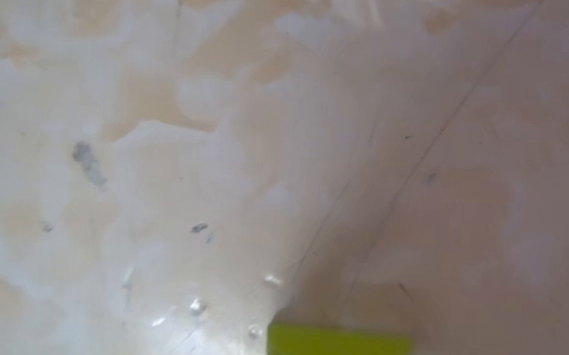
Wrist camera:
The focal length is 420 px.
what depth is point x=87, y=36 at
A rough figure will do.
4 in.
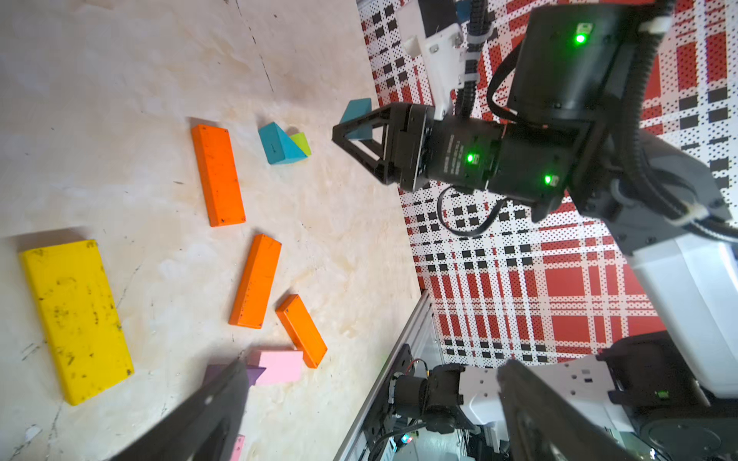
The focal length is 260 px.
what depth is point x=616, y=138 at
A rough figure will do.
6 in.
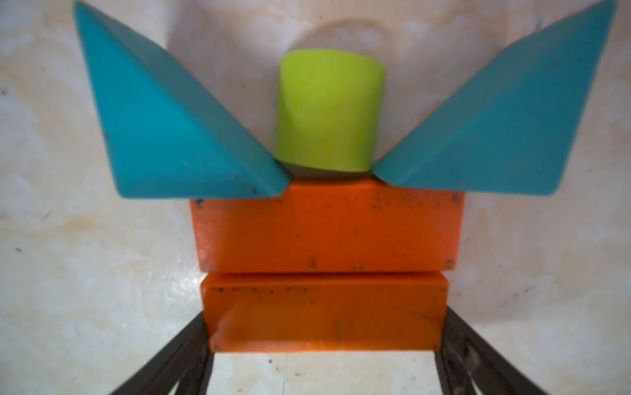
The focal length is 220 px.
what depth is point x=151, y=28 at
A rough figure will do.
3 in.
